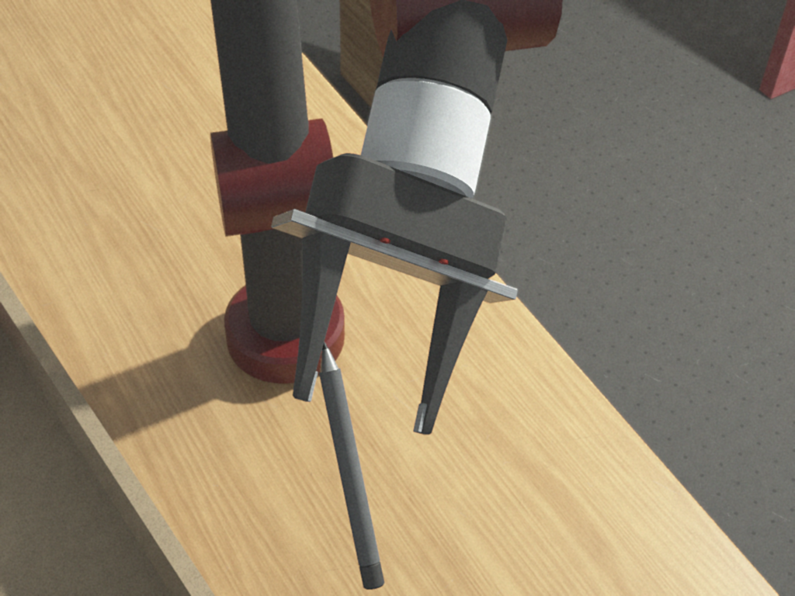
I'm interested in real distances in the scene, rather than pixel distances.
### dist pixel (x=652, y=246) to pixel (x=373, y=63)?
589 mm

### Pixel (x=652, y=246) — depth?
2023 mm

### Pixel (x=373, y=63) farther than pixel (x=434, y=68) by?
1556 mm

### Find the distance between the pen at (x=350, y=472) and the camera.
576 mm

